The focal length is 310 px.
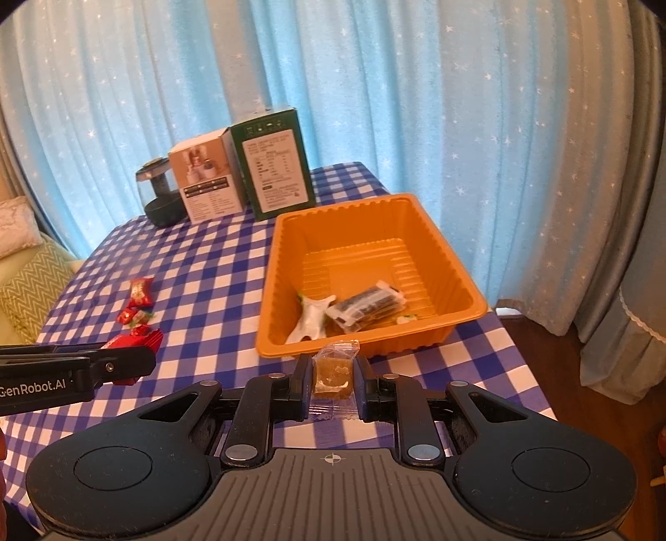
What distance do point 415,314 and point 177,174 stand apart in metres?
0.581

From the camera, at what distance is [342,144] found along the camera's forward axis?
0.795 meters

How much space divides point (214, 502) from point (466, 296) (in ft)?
0.937

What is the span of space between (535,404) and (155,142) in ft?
3.767

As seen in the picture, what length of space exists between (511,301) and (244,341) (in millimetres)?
1204

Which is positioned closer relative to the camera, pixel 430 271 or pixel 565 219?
pixel 430 271

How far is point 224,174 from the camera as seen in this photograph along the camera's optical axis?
2.009 feet

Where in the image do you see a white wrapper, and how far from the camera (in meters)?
[312,321], 0.334 meters

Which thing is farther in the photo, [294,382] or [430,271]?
[430,271]

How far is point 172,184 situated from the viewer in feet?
2.253

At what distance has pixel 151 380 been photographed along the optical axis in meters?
0.338

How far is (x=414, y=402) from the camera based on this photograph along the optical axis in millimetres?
78

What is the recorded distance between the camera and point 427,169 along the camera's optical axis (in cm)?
83.7

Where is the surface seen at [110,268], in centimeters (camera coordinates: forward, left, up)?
(58.9, 51.4, 4.7)

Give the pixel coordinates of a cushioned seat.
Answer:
[25,266]

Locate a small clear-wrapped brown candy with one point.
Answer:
(333, 371)

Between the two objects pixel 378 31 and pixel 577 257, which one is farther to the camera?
pixel 577 257

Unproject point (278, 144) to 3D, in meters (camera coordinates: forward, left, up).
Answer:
(0.521, 0.097, 0.262)

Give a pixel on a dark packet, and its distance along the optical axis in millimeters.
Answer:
(366, 308), 336 millimeters

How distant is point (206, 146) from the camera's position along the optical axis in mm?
570

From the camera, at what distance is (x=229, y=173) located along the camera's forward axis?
0.612 meters
